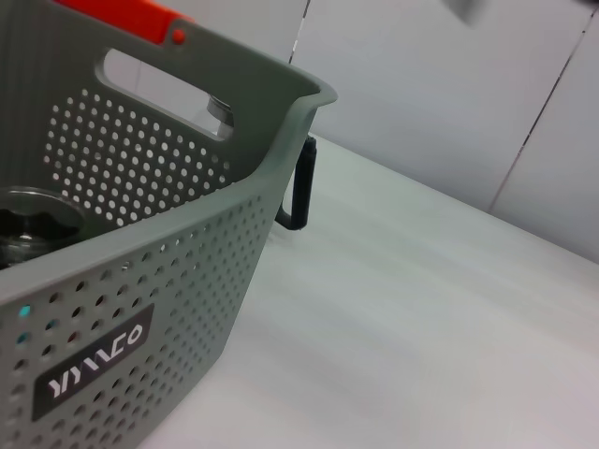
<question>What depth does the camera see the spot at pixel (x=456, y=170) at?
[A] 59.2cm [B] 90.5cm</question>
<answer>B</answer>
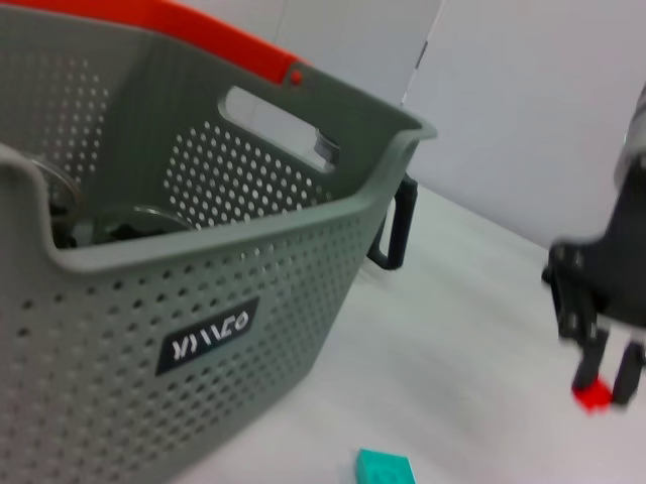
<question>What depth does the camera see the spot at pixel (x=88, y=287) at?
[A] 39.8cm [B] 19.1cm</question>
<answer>B</answer>
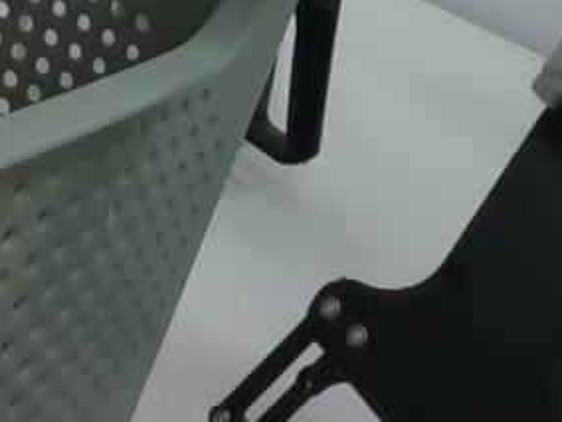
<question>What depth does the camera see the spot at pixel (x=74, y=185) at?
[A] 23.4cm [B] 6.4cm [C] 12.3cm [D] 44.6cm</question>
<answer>A</answer>
